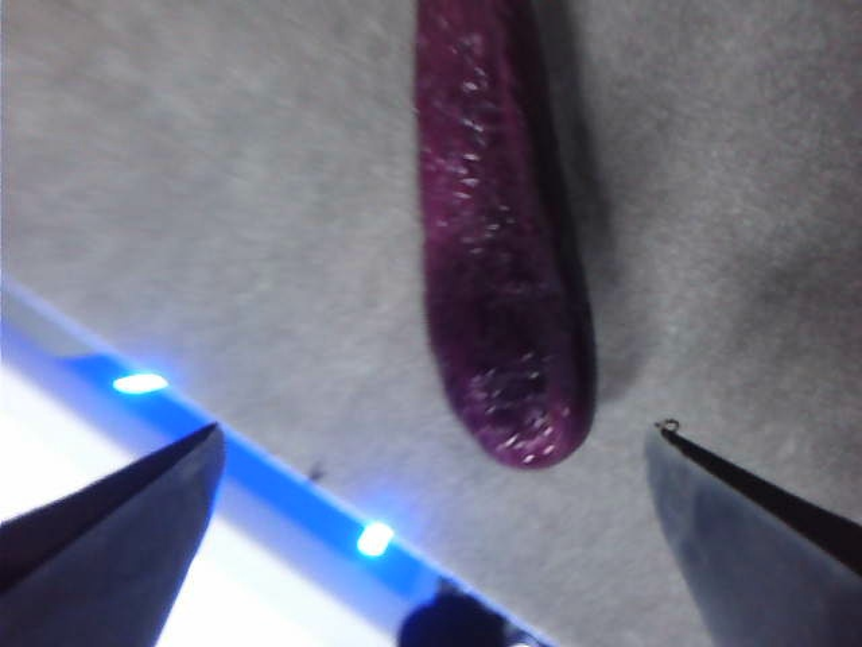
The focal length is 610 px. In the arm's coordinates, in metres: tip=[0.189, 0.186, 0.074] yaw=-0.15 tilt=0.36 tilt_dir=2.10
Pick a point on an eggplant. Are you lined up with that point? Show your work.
Eggplant: pixel (499, 256)
Where the gripper would land: (462, 412)
Error right in the image ≈ 0.008 m
Error up in the image ≈ 0.041 m
Image right, in the arm's axes = (cos(yaw), sin(yaw)) = (cos(-0.15), sin(-0.15)) = (0.989, -0.149)
Image up, in the arm's axes = (-sin(yaw), cos(yaw)) = (0.149, 0.989)
Move = error right * image right + error up * image up = 0.008 * (0.989, -0.149) + 0.041 * (0.149, 0.989) = (0.014, 0.039) m
New position = tip + move = (0.189, 0.186) + (0.014, 0.039) = (0.203, 0.225) m
Length of the move = sqrt(0.014^2 + 0.039^2) = 0.041 m
Lined up (within 0.02 m)? 0.041 >= 0.02, so no
